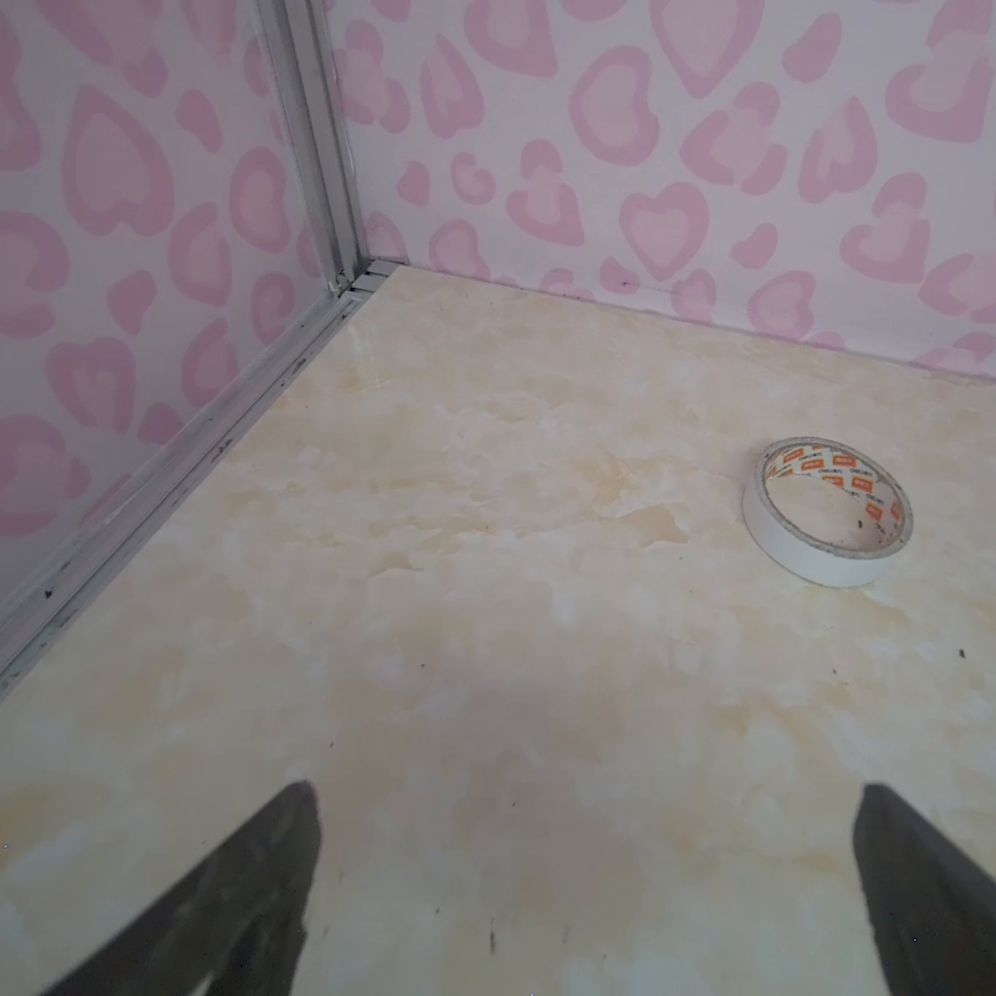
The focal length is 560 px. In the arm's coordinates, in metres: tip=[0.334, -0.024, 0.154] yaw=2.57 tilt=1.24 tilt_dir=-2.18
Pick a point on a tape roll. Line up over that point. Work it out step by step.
Tape roll: at (831, 565)
Spot straight below the gripper: (538, 956)
Offset right in the image ≈ 0.151 m
Offset up in the image ≈ 0.154 m
Image right, in the arm's axes = (cos(yaw), sin(yaw)) = (cos(2.57), sin(2.57)) = (-0.841, 0.541)
Image up, in the arm's axes = (-sin(yaw), cos(yaw)) = (-0.541, -0.841)
Move = offset right · image right + offset up · image up = 0.151 · (-0.841, 0.541) + 0.154 · (-0.541, -0.841) = (-0.210, -0.048) m
Target = tip + move = (0.334, -0.024) + (-0.210, -0.048) = (0.124, -0.072) m
Distance to move = √((-0.210)² + (-0.048)²) = 0.215 m
Lined up already (within 0.02 m)? 0.215 ≥ 0.02, so no
